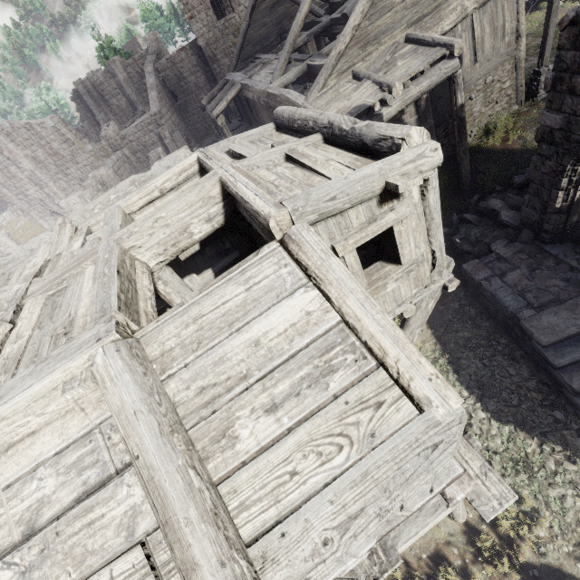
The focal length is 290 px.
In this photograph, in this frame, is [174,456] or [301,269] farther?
[301,269]

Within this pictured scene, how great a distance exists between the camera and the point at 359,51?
1034 cm

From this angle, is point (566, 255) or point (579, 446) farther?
point (566, 255)

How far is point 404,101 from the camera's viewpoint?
9.56 meters

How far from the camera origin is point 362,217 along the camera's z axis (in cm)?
408

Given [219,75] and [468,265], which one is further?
[219,75]

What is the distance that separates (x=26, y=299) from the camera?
4.82 m

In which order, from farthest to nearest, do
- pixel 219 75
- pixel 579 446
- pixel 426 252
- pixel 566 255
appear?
1. pixel 219 75
2. pixel 566 255
3. pixel 579 446
4. pixel 426 252

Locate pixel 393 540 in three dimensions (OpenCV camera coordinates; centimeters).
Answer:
(197, 477, 552)

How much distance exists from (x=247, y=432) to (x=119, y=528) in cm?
140

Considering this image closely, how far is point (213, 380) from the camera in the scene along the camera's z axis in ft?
10.1

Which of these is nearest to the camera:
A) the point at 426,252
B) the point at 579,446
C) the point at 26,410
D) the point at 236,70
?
the point at 26,410

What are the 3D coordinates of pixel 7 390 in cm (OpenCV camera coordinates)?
(-310, 110, 319)

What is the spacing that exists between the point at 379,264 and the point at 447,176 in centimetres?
1077

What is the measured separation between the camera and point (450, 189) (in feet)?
42.9

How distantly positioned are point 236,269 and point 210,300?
20.1 inches

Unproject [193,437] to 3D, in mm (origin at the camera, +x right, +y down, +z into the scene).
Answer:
(-973, 1485, 2924)

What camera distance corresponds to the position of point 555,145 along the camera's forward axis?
7.51m

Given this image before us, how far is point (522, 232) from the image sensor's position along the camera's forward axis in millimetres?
9781

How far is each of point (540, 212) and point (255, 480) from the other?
10.9 metres

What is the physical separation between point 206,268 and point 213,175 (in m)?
4.66

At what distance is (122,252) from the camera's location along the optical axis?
4.86 meters

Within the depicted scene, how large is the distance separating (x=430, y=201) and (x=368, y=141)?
1318 mm
